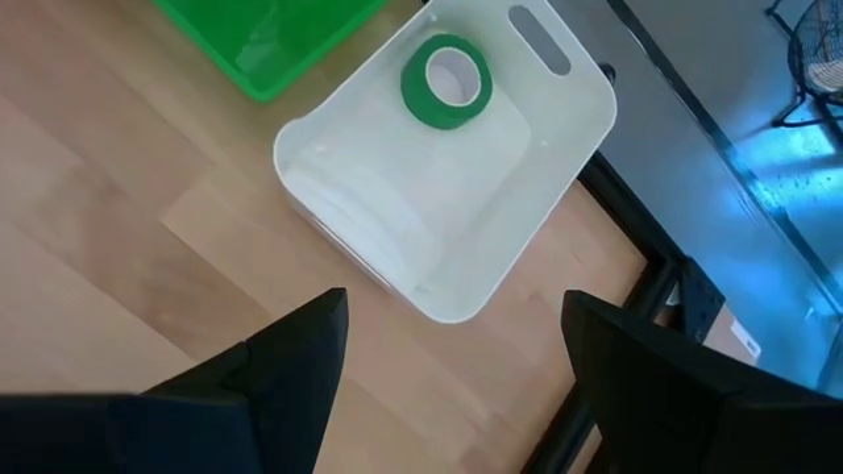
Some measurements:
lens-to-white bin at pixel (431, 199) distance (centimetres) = 31.1
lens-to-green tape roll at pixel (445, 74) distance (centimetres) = 30.0
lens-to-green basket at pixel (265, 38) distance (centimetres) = 27.4
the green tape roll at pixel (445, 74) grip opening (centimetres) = 6.3
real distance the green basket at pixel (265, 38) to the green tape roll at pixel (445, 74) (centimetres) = 12.1
